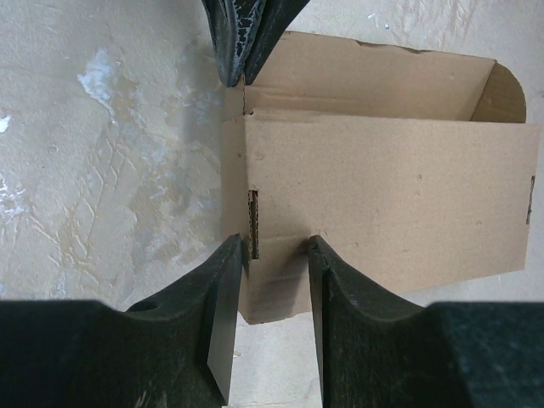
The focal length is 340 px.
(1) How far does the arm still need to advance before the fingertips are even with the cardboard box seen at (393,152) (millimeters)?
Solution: 40
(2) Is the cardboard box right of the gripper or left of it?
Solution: right
